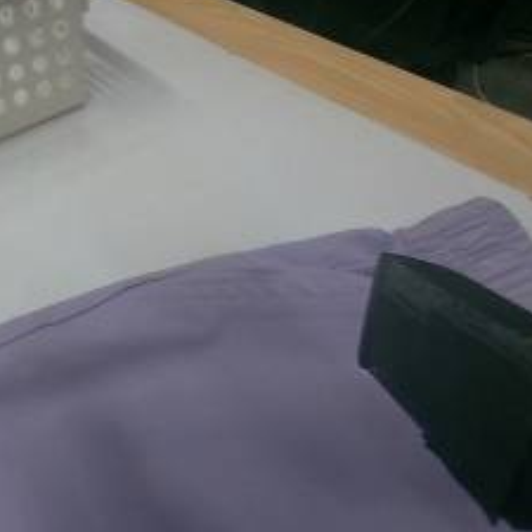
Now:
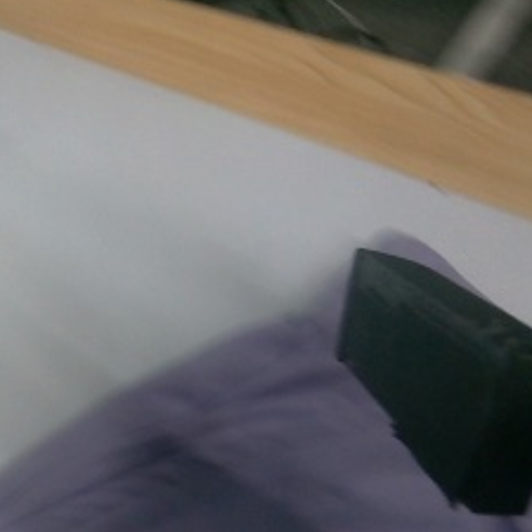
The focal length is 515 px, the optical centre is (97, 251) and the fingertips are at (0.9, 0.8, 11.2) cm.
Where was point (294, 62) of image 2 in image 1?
[437, 107]
